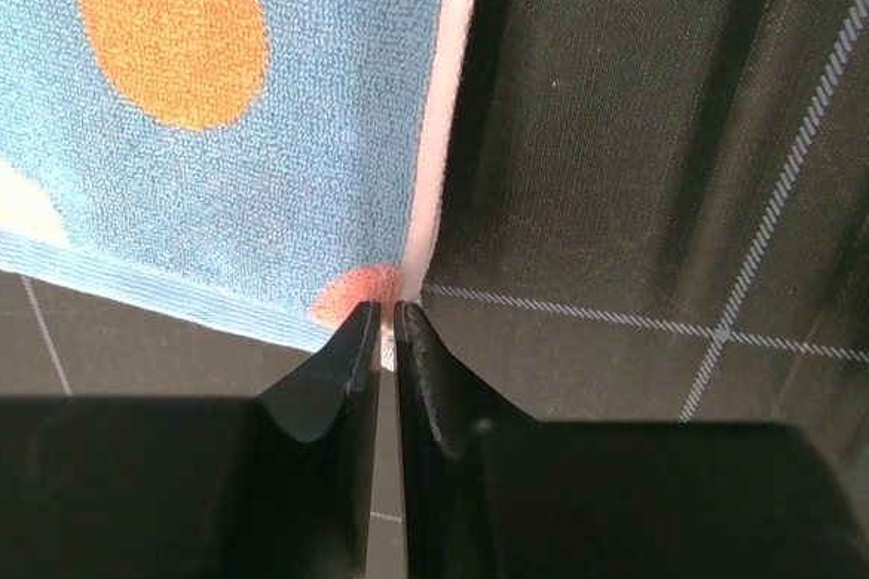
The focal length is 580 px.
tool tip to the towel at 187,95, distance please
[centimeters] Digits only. 7.4
